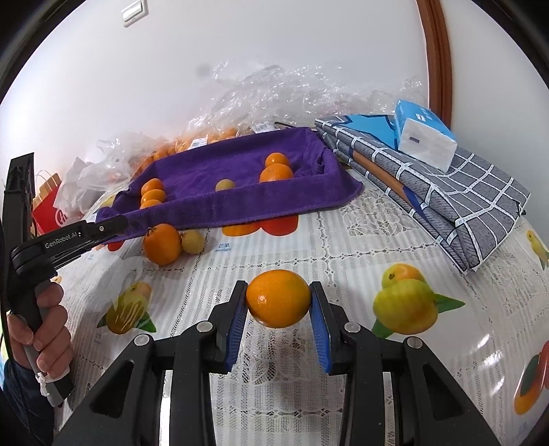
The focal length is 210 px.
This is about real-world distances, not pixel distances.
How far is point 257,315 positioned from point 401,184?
7.49 inches

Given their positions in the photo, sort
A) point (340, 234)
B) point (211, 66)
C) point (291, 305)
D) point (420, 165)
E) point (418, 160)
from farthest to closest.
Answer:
point (211, 66)
point (418, 160)
point (420, 165)
point (340, 234)
point (291, 305)

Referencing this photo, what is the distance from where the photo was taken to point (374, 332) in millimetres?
118

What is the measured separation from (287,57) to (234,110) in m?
0.191

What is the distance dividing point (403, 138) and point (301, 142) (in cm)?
17.3

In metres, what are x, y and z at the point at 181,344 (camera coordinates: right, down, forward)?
(-0.035, 0.040, 0.063)

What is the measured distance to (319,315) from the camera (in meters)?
0.091

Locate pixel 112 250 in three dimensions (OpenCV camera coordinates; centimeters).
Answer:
(-23.8, 2.4, 23.5)

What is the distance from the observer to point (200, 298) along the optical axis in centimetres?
16.2

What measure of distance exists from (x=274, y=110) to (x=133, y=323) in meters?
0.467

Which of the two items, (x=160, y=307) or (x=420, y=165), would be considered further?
(x=420, y=165)

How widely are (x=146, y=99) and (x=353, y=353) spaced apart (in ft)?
2.266

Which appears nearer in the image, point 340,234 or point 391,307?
point 391,307

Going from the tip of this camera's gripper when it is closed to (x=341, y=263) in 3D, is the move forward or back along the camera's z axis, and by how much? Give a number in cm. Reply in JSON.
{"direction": "forward", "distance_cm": 3.8}

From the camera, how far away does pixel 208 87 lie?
0.428 m

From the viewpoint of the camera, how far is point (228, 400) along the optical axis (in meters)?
0.098

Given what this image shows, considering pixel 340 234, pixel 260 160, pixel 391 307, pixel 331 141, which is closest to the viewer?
pixel 391 307

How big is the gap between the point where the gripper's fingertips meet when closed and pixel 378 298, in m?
0.073

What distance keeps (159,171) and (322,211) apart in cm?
34.3

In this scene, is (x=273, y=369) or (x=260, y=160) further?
(x=260, y=160)

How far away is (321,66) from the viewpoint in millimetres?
389

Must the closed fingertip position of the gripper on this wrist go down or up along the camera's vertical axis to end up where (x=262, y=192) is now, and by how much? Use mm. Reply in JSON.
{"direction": "up", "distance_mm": 78}

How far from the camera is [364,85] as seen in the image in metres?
0.410

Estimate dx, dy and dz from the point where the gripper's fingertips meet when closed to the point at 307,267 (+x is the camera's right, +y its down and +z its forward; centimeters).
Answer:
(2.2, -0.9, 4.1)

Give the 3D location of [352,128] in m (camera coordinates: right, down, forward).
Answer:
(0.114, -0.162, 0.285)

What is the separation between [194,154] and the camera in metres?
0.375

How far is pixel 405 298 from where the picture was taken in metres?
0.130
